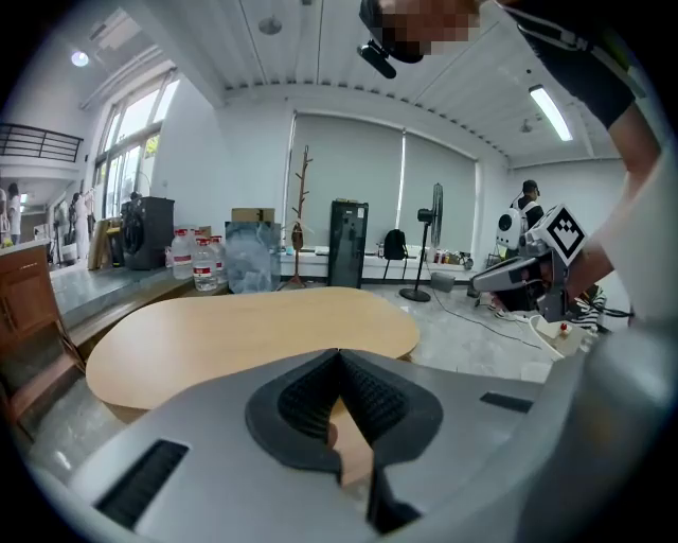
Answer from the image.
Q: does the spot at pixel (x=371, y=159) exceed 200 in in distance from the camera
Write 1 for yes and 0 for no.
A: 0
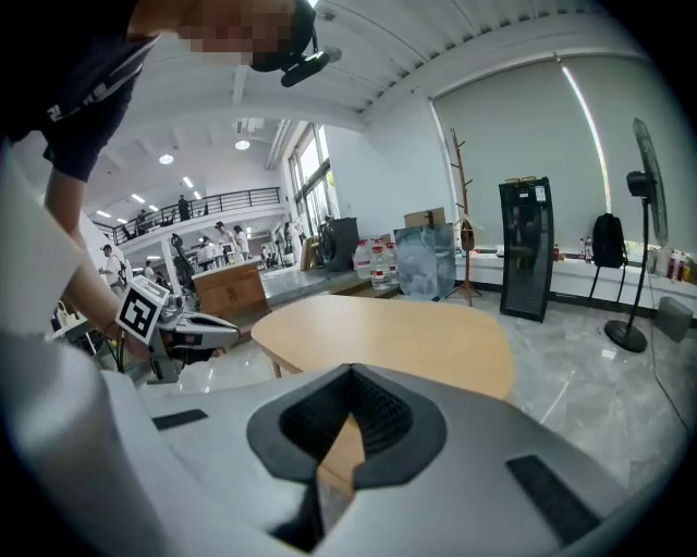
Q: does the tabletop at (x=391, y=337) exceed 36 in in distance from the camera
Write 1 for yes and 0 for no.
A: 0
